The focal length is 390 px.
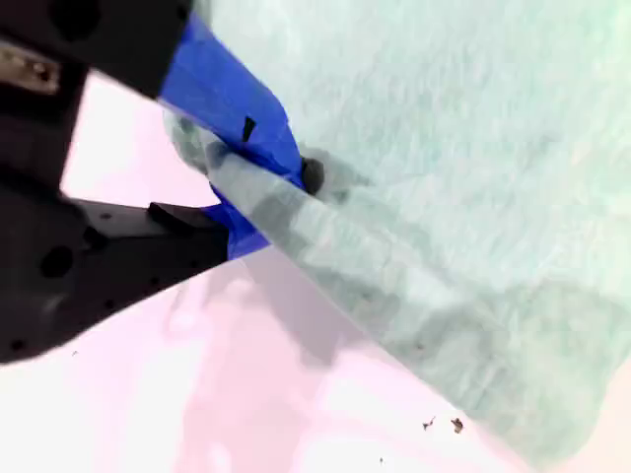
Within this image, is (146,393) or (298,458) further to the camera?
(146,393)

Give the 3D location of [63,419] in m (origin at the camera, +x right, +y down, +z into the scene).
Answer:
(-0.133, 0.092, 0.200)

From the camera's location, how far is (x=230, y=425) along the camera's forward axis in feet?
0.45

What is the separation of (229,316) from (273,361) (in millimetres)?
26

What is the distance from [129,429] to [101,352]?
0.137ft

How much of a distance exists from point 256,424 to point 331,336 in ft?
0.14

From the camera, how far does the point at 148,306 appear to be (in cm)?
17.1

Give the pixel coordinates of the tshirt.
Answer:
[444, 149]

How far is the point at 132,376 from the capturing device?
0.17 meters

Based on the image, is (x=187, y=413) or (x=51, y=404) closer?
(x=187, y=413)

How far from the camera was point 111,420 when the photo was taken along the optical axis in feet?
0.58

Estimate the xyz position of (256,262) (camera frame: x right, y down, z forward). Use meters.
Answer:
(-0.022, 0.007, 0.139)

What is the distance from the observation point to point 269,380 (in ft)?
0.42

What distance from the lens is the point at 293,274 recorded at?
128 mm

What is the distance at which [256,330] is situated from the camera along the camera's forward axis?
0.442 feet

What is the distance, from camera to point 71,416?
19.6 centimetres

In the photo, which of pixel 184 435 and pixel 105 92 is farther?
pixel 105 92

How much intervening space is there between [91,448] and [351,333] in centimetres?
15.4
